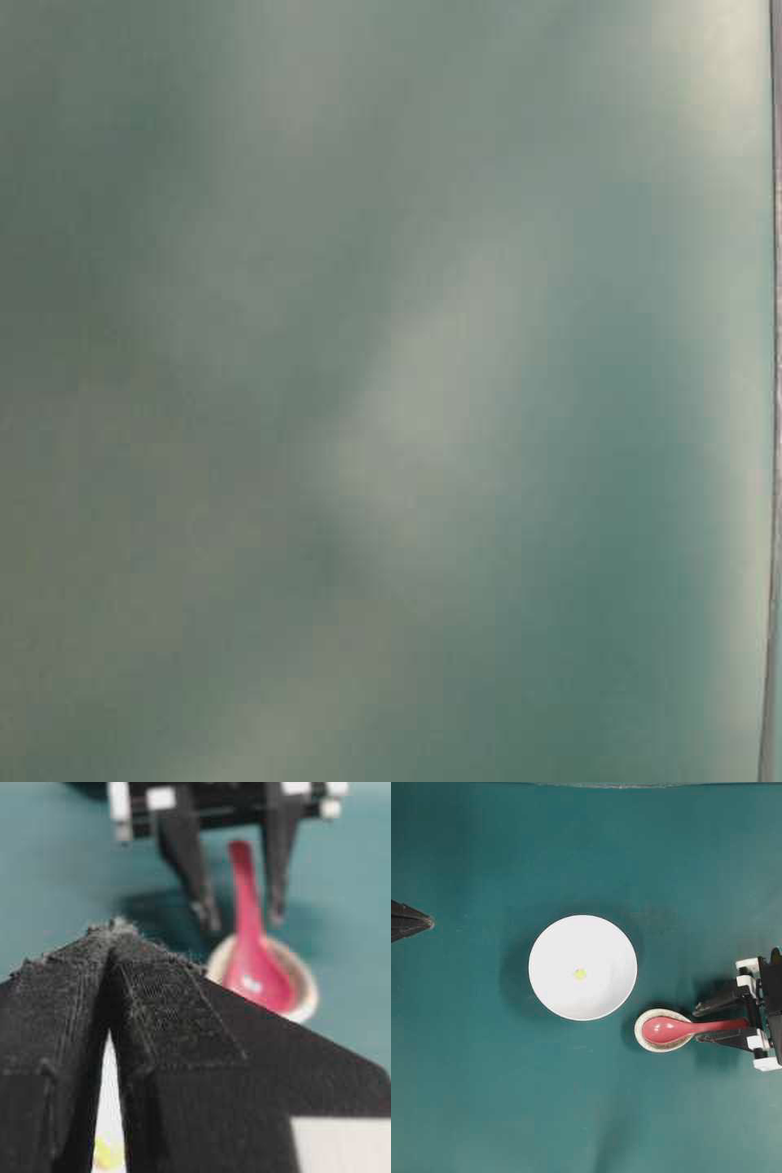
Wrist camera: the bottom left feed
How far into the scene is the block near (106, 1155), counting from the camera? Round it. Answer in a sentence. Relative to the camera, the block near (106, 1155) sits at a depth of 30 centimeters.
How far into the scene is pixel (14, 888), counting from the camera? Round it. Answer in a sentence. Relative to the camera, pixel (14, 888) sits at a depth of 43 centimeters.
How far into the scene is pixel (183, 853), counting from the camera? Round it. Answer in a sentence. Relative to the camera, pixel (183, 853) sits at a depth of 37 centimeters.
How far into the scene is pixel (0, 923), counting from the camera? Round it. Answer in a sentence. Relative to the camera, pixel (0, 923) sits at a depth of 41 centimeters.
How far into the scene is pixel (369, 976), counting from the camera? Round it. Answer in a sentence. Relative to the camera, pixel (369, 976) sits at a depth of 40 centimeters.
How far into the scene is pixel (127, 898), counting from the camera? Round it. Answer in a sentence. Relative to the camera, pixel (127, 898) sits at a depth of 43 centimeters.
